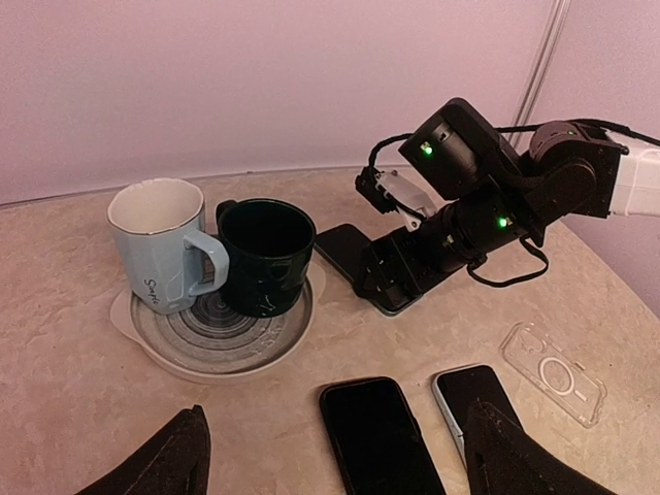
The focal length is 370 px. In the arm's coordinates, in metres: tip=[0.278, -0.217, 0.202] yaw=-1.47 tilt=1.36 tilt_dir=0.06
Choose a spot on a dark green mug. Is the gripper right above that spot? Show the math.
Dark green mug: at (266, 236)
Going straight down, the gripper lands: below the image
Error right in the image ≈ -0.042 m
Error up in the image ≈ 0.255 m
Image right, in the arm's axes = (cos(yaw), sin(yaw)) = (cos(-1.47), sin(-1.47)) = (0.101, -0.995)
Image up, in the arm's axes = (-sin(yaw), cos(yaw)) = (0.995, 0.101)
Move = error right × image right + error up × image up = -0.042 × (0.101, -0.995) + 0.255 × (0.995, 0.101) = (0.249, 0.068) m
Target = tip + move = (0.278, -0.217) + (0.249, 0.068) = (0.527, -0.149) m
Length of the move = √(0.249² + 0.068²) = 0.258 m
Lined up (within 0.02 m)? 0.258 ≥ 0.02, so no
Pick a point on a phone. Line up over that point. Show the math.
Phone: at (382, 453)
Going straight down, the gripper lands: below the image
Error right in the image ≈ 0.077 m
Error up in the image ≈ 0.061 m
Image right, in the arm's axes = (cos(yaw), sin(yaw)) = (cos(-1.47), sin(-1.47)) = (0.101, -0.995)
Image up, in the arm's axes = (-sin(yaw), cos(yaw)) = (0.995, 0.101)
Move = error right × image right + error up × image up = 0.077 × (0.101, -0.995) + 0.061 × (0.995, 0.101) = (0.068, -0.070) m
Target = tip + move = (0.278, -0.217) + (0.068, -0.070) = (0.346, -0.287) m
Length of the move = √(0.068² + (-0.070)²) = 0.098 m
Lined up before moving (within 0.02 m)? 0.098 ≥ 0.02, so no
